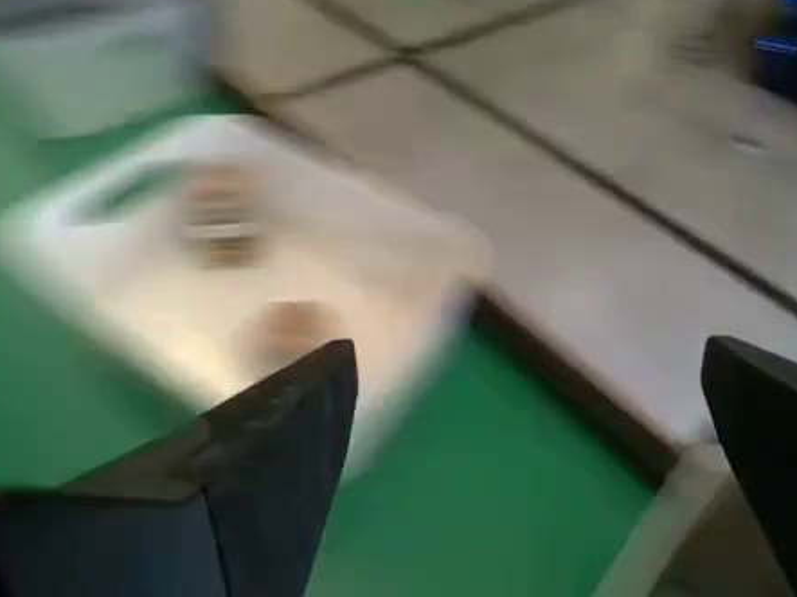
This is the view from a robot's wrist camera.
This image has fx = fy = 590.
Sideways adjustment for the white tray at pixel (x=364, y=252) in centimeters? Return JSON. Use signs: + is right.

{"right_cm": -7.4}

Tool tip moves 50 centimeters along its heading. Still short of the white tray afterwards? Return JSON.

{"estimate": false}

